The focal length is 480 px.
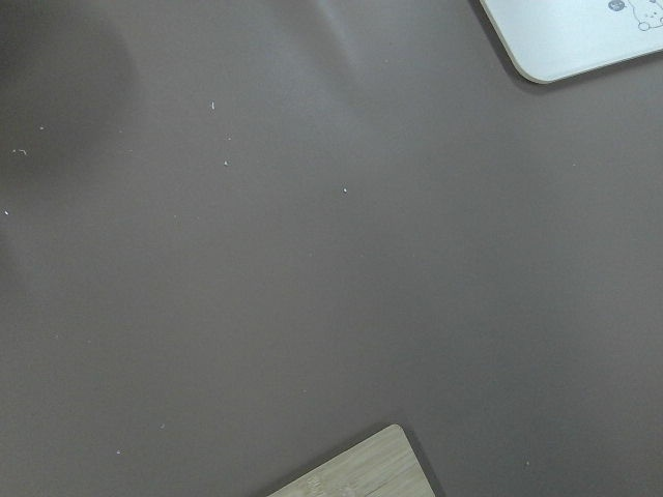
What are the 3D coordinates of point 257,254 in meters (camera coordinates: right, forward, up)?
(-0.066, 0.428, -0.003)

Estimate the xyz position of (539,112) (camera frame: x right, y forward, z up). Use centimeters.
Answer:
(23.4, 54.4, 15.7)

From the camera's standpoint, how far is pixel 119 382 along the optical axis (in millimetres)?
377

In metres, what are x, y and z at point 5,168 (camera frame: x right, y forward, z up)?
(-0.273, 0.402, 0.070)

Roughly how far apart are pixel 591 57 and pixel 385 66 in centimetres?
26.6

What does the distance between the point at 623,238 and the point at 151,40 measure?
0.527 m

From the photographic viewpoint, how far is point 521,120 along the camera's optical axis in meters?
0.535

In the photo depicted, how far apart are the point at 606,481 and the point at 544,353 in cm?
12.6

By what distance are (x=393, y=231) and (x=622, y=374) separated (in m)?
0.268

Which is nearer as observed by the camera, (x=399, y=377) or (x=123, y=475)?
(x=123, y=475)

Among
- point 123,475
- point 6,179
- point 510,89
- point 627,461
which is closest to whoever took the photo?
point 123,475

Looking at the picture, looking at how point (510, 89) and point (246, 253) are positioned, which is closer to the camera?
point (246, 253)

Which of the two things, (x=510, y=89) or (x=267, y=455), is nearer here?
(x=267, y=455)

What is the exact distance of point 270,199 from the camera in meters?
0.445

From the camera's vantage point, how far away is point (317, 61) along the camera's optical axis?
0.498m

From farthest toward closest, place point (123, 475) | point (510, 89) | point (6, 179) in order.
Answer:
point (510, 89) > point (6, 179) > point (123, 475)

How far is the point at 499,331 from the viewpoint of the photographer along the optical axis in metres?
0.459

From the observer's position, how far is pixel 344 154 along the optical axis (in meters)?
0.475

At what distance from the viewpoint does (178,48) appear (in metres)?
0.468

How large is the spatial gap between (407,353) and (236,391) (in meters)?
0.153

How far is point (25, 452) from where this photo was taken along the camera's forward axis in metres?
0.351

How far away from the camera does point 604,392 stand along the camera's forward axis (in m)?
0.465

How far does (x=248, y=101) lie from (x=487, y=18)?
311mm
